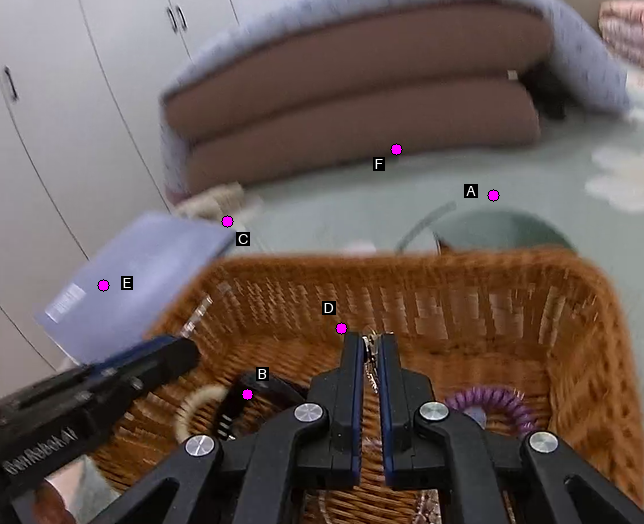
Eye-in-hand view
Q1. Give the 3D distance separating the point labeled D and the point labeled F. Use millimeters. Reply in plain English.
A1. The distance is about 326 mm.

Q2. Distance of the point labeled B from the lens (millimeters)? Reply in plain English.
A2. I'd estimate 182 mm.

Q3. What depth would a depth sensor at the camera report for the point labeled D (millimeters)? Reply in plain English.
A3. I'd say 239 mm.

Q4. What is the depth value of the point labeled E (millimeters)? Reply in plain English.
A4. I'd say 385 mm.

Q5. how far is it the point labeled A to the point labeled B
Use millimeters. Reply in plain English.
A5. Around 310 mm.

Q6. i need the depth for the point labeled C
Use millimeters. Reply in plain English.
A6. Depth: 518 mm.

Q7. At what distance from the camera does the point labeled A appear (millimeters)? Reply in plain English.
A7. Estimated at 340 mm.

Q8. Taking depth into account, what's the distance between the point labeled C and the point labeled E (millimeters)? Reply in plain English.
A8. Around 210 mm.

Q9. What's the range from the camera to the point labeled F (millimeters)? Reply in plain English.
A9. 476 mm from the camera.

